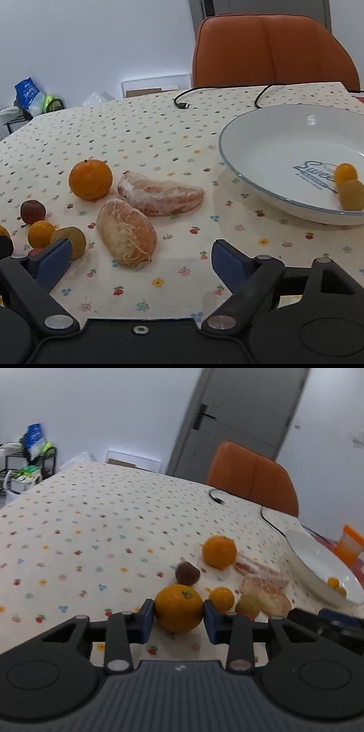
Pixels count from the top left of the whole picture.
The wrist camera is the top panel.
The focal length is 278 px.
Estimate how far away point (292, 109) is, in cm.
28.9
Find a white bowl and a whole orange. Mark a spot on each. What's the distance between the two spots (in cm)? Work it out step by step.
White bowl: pixel (282, 131), depth ≈ 28.3 cm
Whole orange: pixel (91, 179), depth ≈ 26.1 cm
Difference across the image ≈ 21.4 cm
Depth difference = 28.3 - 26.1 = 2.2 cm
Distance = sqrt(difference across the image^2 + depth difference^2) = sqrt(21.4^2 + 2.2^2) = 21.5 cm
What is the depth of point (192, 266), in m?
0.178
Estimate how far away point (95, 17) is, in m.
1.582
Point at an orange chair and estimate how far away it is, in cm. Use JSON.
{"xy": [274, 53], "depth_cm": 62.8}
